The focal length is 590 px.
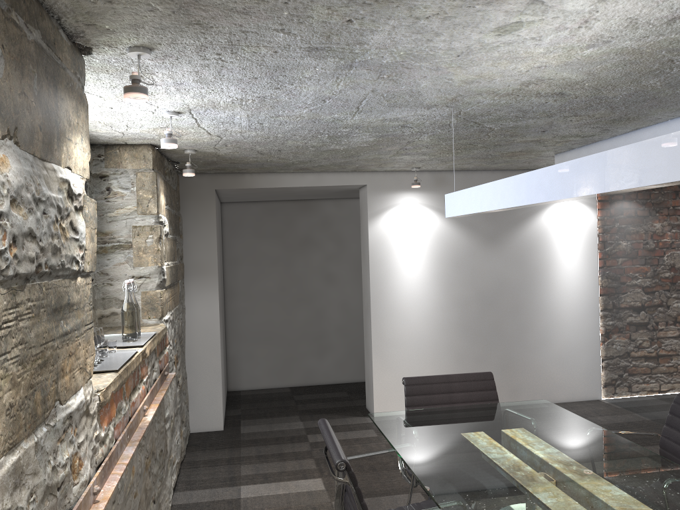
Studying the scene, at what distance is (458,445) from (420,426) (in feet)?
0.93

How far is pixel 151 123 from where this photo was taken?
296 centimetres

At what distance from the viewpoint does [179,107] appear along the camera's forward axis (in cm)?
263

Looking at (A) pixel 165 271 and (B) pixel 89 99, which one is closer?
(B) pixel 89 99

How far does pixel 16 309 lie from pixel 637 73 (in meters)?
2.31

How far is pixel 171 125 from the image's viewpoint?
2.73 m

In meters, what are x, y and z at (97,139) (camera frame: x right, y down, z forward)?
(-1.36, -0.65, 3.32)

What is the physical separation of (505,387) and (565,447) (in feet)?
10.5

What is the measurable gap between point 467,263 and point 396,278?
668 mm

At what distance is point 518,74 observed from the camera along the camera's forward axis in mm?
2294

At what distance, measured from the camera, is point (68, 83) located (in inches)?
66.8

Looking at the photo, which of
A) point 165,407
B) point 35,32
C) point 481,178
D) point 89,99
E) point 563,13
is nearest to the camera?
point 35,32

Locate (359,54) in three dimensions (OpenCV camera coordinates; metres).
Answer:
(0.07, -0.68, 1.99)

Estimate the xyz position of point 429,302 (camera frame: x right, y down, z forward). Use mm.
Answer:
(797, 421, 5216)

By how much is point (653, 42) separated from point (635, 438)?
3.41 m

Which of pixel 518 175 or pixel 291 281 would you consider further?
pixel 291 281

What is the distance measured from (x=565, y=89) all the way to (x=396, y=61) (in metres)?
0.90

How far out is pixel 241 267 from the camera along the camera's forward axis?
6.28 metres

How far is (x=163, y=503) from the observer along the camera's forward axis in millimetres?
3220

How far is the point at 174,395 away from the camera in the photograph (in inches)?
153

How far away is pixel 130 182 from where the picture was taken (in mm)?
3477

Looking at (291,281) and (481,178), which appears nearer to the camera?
(481,178)

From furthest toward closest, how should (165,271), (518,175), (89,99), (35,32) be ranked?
(165,271)
(89,99)
(518,175)
(35,32)
